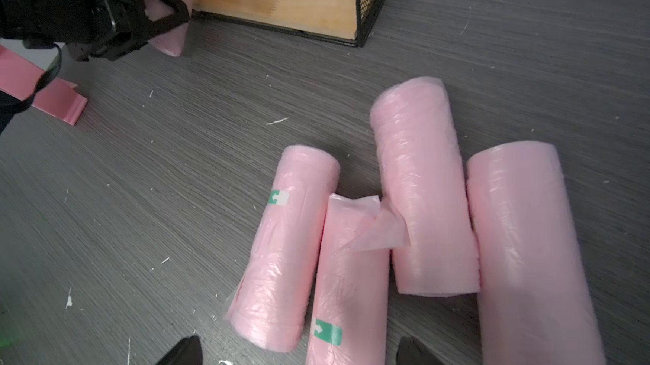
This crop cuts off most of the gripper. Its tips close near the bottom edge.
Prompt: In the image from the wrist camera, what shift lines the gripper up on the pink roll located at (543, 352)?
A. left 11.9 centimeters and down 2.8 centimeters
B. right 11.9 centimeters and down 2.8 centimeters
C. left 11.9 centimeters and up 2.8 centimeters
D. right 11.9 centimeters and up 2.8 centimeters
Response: B. right 11.9 centimeters and down 2.8 centimeters

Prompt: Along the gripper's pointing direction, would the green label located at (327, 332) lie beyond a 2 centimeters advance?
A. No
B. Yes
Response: B. Yes

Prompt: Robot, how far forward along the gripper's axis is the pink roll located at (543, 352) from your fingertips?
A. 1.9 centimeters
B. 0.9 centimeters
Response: A. 1.9 centimeters

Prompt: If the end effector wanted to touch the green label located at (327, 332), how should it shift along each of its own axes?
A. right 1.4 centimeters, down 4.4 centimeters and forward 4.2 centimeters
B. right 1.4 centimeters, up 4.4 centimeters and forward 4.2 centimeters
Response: A. right 1.4 centimeters, down 4.4 centimeters and forward 4.2 centimeters

